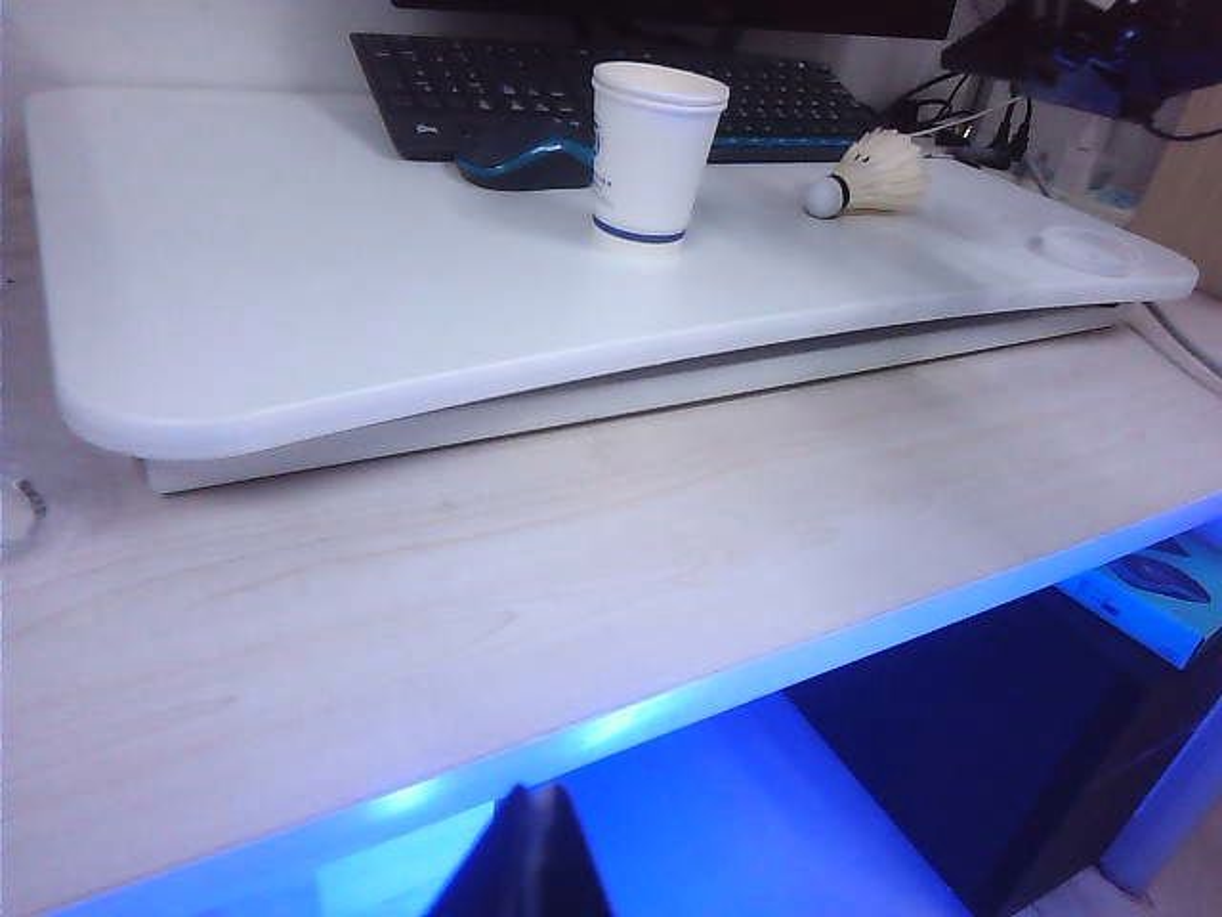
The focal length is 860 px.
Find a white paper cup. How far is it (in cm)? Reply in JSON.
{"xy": [655, 113], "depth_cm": 44.8}
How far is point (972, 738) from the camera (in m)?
1.005
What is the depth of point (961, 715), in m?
1.012
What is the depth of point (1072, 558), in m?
0.434
